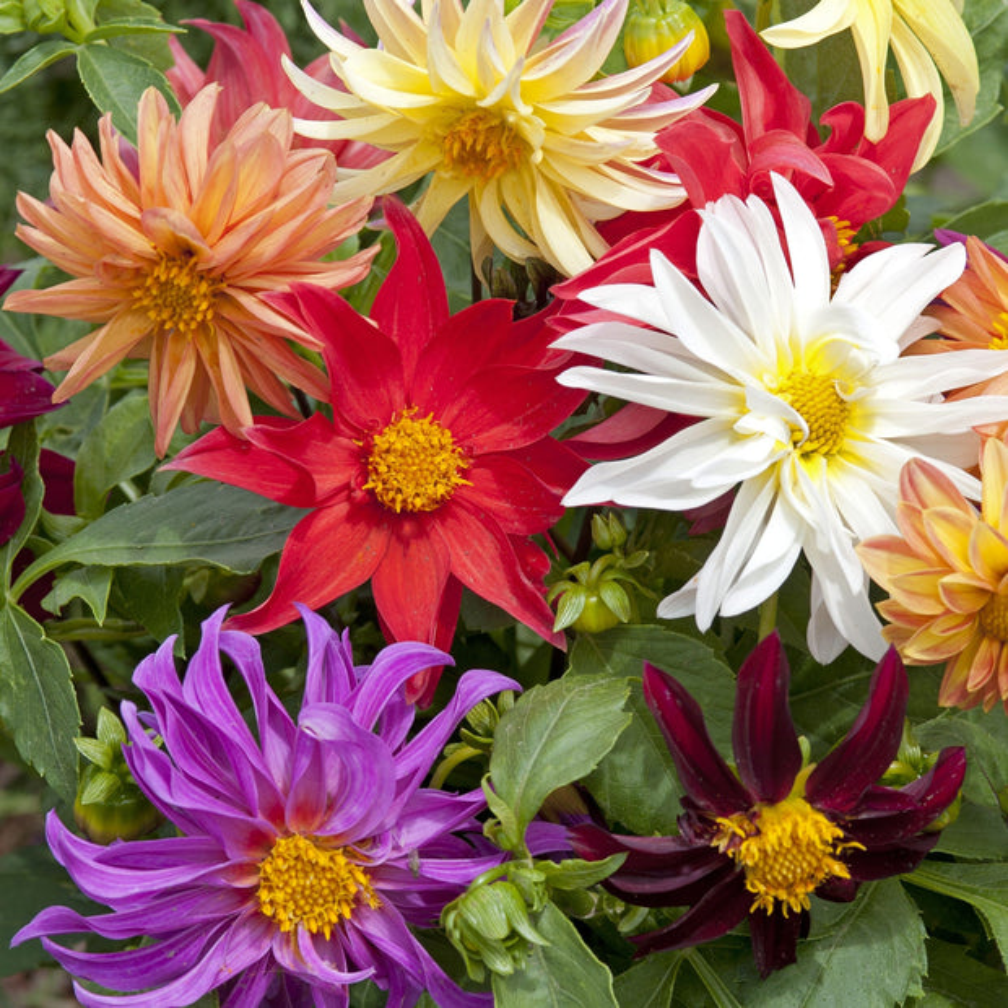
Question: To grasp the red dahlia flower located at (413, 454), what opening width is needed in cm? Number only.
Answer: 9.5

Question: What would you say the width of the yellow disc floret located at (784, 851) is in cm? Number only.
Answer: 2.6

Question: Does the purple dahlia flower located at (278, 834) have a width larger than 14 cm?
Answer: Nope.

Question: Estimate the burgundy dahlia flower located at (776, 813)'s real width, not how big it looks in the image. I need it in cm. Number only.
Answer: 6.9

